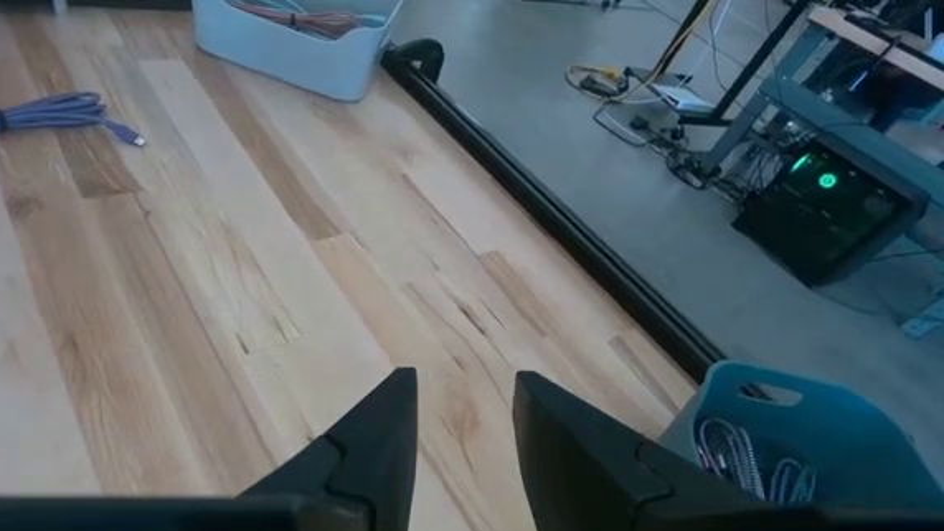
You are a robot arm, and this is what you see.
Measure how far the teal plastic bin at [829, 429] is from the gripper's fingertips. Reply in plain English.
Looks like 37.8cm.
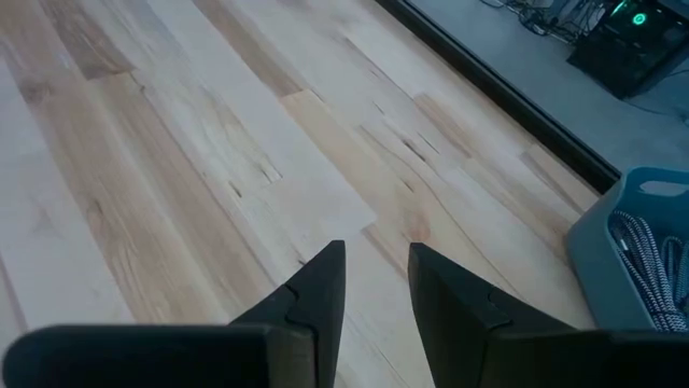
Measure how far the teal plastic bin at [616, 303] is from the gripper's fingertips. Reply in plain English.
Looks like 23.8cm.
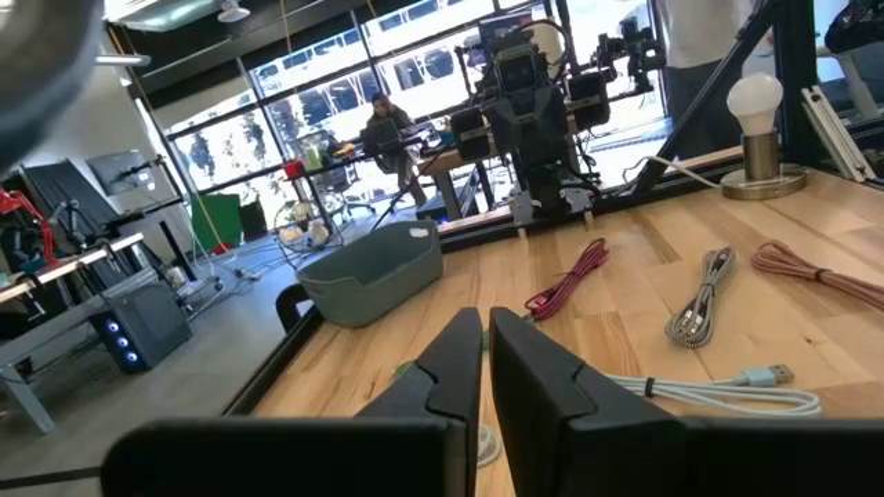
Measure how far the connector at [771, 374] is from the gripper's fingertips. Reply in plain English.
Looks like 30.4cm.
